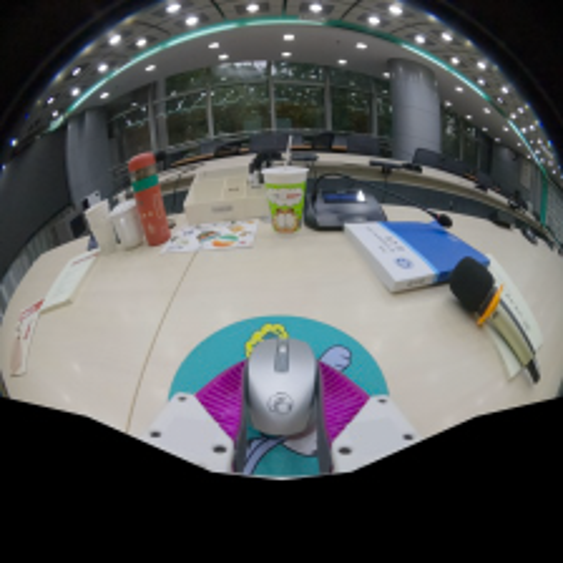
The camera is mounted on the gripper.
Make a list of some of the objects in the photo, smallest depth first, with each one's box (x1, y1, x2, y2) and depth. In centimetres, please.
teal mouse pad: [168, 317, 390, 478], 14.0 cm
blue and white box: [344, 221, 490, 292], 33.2 cm
red bottle: [128, 153, 171, 246], 36.6 cm
green and white cup: [261, 166, 309, 234], 38.1 cm
microphone with black foam: [377, 186, 452, 229], 40.6 cm
colorful sticker sheet: [163, 219, 259, 254], 47.1 cm
beige storage box: [183, 166, 269, 226], 53.3 cm

